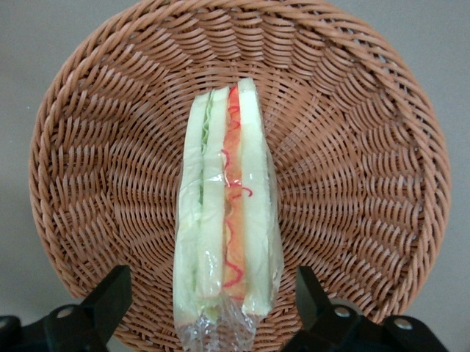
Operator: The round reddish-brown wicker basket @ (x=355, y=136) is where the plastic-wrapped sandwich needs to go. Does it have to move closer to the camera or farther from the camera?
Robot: farther
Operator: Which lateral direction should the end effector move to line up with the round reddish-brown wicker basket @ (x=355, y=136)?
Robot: right
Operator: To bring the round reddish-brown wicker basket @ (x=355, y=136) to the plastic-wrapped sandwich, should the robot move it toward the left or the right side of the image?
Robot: left
